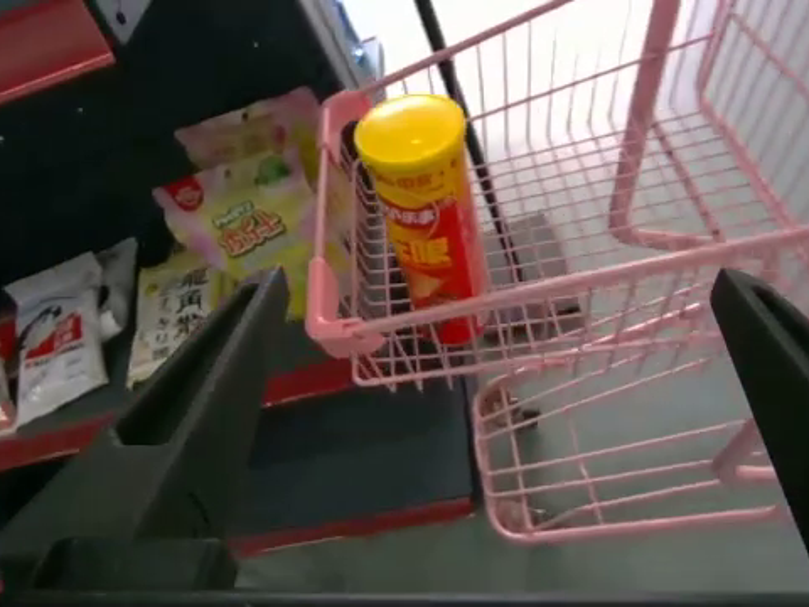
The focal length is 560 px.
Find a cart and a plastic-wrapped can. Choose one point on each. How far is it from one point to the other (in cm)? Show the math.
Cart: pixel (637, 115), depth ≈ 64.9 cm
Plastic-wrapped can: pixel (410, 132), depth ≈ 33.7 cm
Gap across the image ≈ 27.0 cm
Depth gap = 64.9 - 33.7 = 31.2 cm
Total distance = √(gap across the image² + depth gap²) = √(27.0² + 31.2²) = 41.3 cm
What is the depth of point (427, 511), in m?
0.936
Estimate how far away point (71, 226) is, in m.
0.826
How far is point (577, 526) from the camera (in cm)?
83.4
